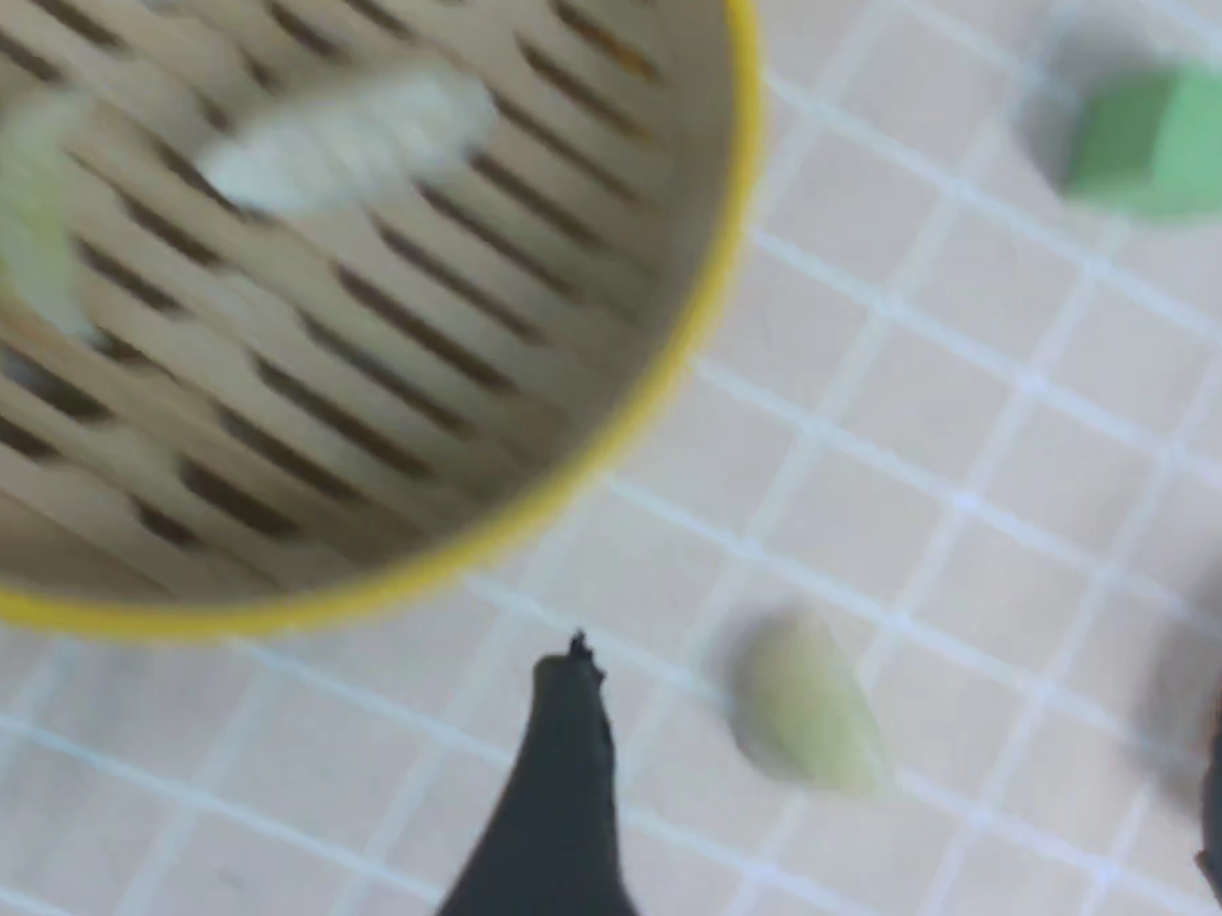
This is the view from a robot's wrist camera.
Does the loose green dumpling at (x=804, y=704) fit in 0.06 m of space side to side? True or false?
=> true
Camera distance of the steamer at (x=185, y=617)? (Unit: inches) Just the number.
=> 9.6
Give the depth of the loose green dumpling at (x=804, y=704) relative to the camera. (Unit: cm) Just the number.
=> 32.4
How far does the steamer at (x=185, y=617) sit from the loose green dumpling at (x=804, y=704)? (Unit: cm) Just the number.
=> 17.0
